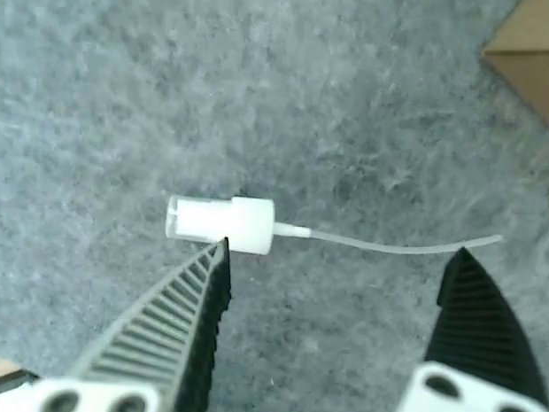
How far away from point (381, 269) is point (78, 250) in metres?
0.133

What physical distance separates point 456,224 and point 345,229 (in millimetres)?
49

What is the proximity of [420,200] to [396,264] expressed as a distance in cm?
3.1

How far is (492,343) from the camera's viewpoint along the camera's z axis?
87mm

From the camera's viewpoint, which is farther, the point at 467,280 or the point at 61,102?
the point at 61,102

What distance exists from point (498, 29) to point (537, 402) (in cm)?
13.4

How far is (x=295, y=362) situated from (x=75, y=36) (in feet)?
0.555

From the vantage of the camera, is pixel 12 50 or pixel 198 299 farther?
pixel 12 50

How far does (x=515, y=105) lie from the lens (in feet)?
0.530

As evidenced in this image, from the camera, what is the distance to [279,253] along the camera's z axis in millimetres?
177

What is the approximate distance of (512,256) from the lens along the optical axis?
0.185 m

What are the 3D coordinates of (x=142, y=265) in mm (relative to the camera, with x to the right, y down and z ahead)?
(-57, 26, 173)

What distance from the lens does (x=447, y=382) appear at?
76 mm

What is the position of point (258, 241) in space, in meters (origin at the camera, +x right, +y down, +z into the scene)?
(-0.006, 0.013, 0.151)

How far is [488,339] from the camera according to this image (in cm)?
8.8

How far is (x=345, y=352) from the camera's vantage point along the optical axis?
19.7cm

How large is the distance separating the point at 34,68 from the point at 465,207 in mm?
181

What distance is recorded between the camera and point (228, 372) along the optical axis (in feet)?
0.645

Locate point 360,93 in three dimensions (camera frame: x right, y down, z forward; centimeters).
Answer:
(3.4, -4.4, 15.6)

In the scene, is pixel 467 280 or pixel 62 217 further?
pixel 62 217

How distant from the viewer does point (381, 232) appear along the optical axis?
17.6cm
